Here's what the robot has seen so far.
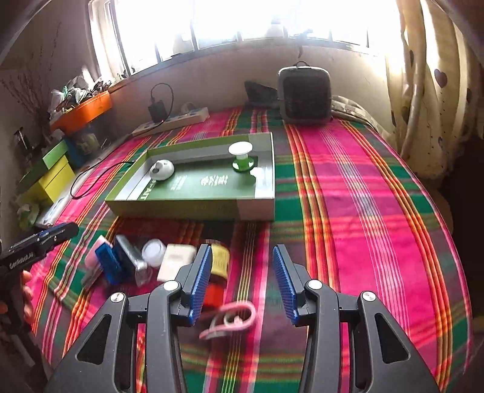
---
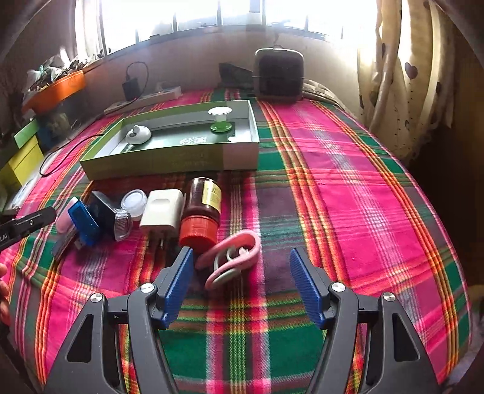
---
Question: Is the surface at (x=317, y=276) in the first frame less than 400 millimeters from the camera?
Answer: yes

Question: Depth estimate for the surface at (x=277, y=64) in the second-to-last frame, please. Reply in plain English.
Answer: Somewhere near 430 millimeters.

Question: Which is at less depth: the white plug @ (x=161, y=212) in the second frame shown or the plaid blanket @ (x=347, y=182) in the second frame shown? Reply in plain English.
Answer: The white plug is nearer the lens.

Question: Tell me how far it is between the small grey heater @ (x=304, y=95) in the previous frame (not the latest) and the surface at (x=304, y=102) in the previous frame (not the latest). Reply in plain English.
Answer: I get 16 millimeters.

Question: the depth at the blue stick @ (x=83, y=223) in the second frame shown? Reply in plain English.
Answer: Maybe 137 millimeters.

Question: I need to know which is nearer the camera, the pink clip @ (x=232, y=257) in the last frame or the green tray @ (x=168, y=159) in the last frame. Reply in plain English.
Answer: The pink clip, I think.

